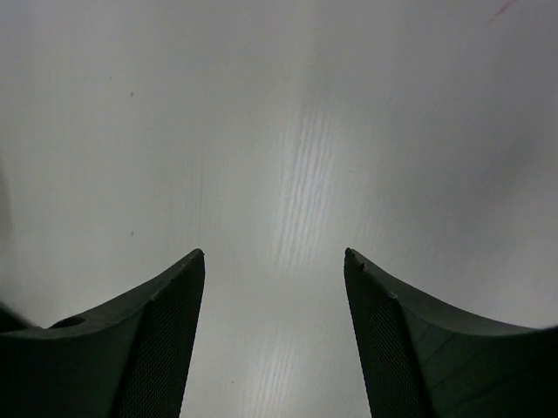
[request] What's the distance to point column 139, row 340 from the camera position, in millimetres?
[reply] About 80 millimetres
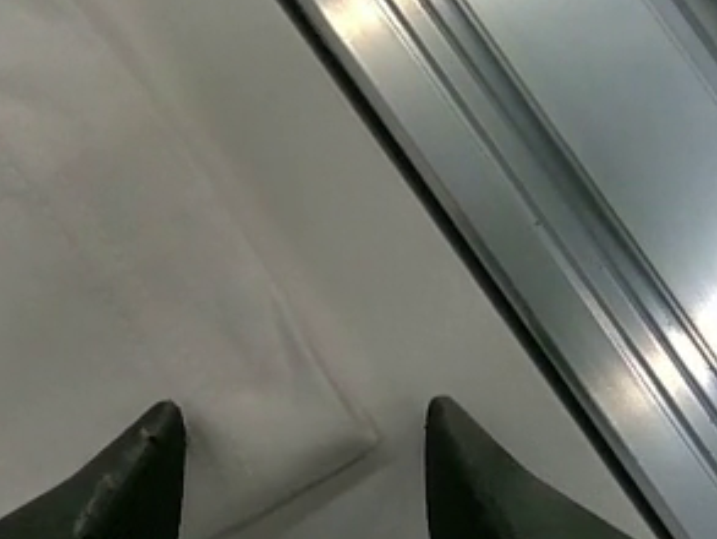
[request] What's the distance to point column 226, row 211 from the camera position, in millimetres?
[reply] About 155 millimetres
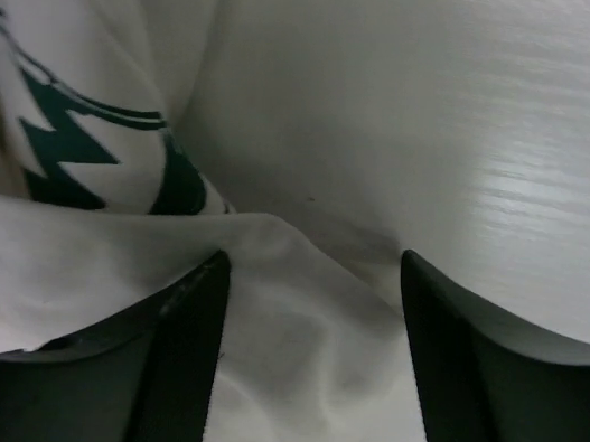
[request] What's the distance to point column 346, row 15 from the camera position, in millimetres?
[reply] About 122 millimetres
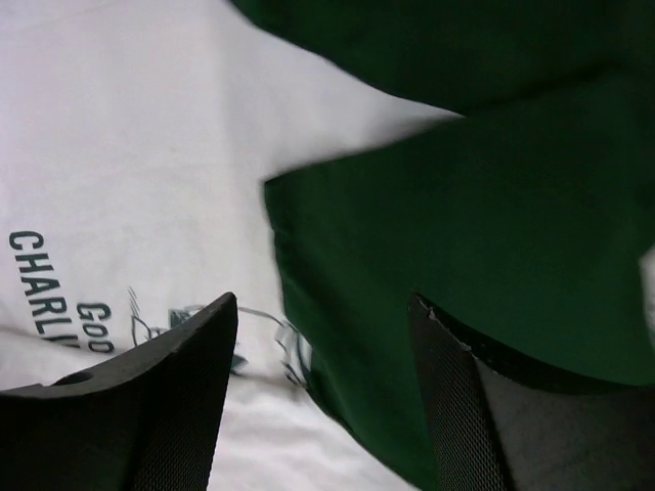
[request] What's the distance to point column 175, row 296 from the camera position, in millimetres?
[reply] About 268 millimetres
